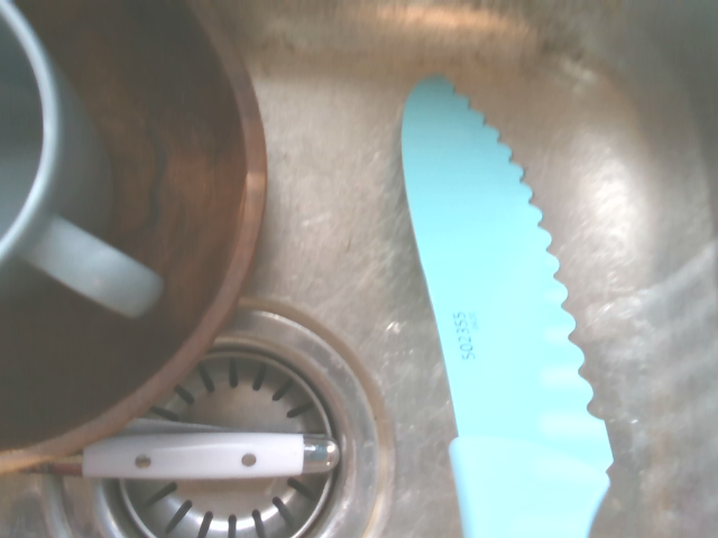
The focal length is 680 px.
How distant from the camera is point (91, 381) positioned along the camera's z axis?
8.55 inches

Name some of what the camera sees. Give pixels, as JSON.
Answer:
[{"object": "knife", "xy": [498, 325]}]

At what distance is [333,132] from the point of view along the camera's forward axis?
25.2 centimetres

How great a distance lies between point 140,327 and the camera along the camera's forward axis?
0.724 ft
